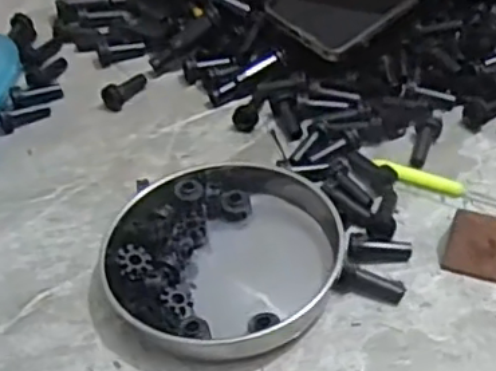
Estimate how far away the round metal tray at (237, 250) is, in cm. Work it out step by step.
Edge pixels: (98, 263), (343, 263)
True size ≈ 14.4 cm
Size in the image = 343 - 98 = 245 px
Focal length ≈ 770 px
Depth = focal length · true size / size in the image = 770 · 14.4 / 245 = 45.3 cm
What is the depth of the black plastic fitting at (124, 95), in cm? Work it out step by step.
Edge pixels: (100, 98), (147, 81)
True size ≈ 3.8 cm
Size in the image = √((147 - 100)² + (98 - 81)²) = 50 px
Depth = focal length · true size / size in the image = 770 · 3.8 / 50 = 58.5 cm
